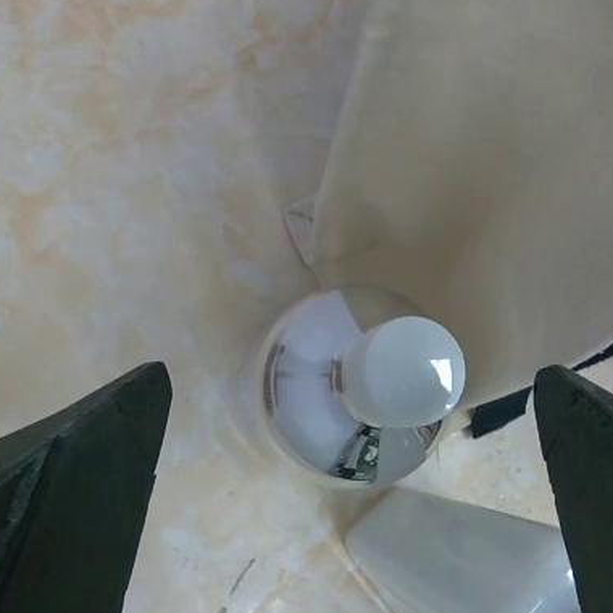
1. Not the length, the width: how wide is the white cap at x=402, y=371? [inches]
1.4 in.
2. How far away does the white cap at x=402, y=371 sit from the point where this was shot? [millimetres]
169 mm.
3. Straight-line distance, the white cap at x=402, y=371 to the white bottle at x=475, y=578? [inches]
2.9 in.
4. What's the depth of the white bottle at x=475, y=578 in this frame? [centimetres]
19.3 cm.
